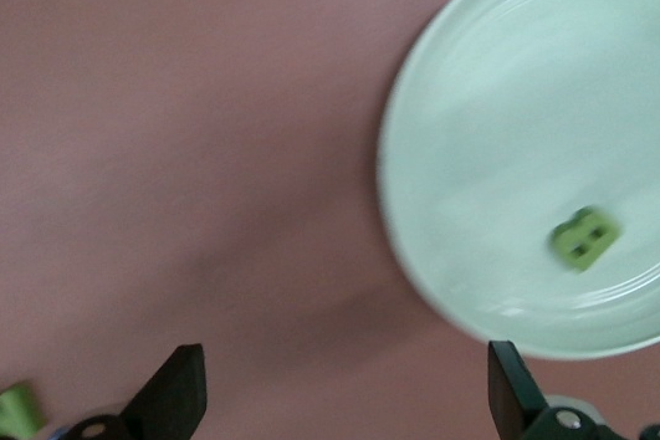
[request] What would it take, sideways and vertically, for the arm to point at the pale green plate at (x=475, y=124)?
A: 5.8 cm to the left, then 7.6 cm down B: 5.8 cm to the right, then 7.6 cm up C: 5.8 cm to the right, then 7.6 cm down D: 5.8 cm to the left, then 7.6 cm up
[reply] B
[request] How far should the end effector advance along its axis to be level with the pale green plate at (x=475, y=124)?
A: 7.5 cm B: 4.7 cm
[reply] A
